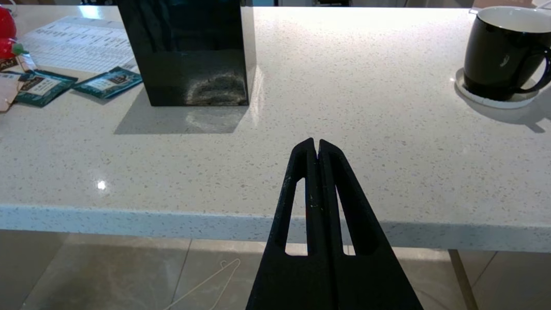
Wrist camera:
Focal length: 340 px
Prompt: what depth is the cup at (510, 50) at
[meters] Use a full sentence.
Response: The image puts the cup at (510, 50) at a depth of 0.398 meters.

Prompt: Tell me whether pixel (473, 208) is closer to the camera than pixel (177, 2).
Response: yes

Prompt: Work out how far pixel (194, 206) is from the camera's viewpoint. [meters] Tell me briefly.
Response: Pixel (194, 206) is at a depth of 0.328 meters.

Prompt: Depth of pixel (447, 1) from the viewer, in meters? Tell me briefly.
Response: The camera is separated from pixel (447, 1) by 1.326 meters.

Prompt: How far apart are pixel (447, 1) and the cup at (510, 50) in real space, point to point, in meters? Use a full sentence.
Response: The 3D distance between pixel (447, 1) and the cup at (510, 50) comes to 1.121 meters.

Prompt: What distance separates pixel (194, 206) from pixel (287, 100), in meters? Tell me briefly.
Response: Pixel (194, 206) and pixel (287, 100) are 0.218 meters apart.

